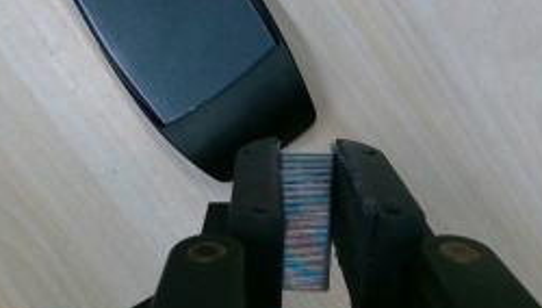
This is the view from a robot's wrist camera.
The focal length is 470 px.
How far apart, point to point, are point (152,16) and point (467,53)? (Unit: inches) Reply in plain English. -> About 3.9 inches, straight-line.
How far apart, point to point, are point (272,204) and point (113,55)? (Unit: inches) Reply in plain English. -> About 3.5 inches, straight-line.
How far apart, point to point, are point (230,37) and point (183,63)? (Unit: inches) Reply in plain English. -> About 0.6 inches, straight-line.
From the viewpoint of this shot, is point (152,16) under 2.3 inches away? (Y/N) -> N
Would you say point (272,204) or point (68,11) is farther from the camera? Reply in plain English. -> That would be point (68,11).
How far is point (230,37) from me, looking through this camera? (Unit: inches) Reply in plain English. -> Close to 5.5 inches.
Where along the depth axis is point (183,63), counting from the camera? (Unit: inches) Reply in plain English. -> Roughly 5.5 inches.
What's the distance to point (113,55) from the camera position? (Unit: inches) Reply in plain English. -> The depth is 5.6 inches.
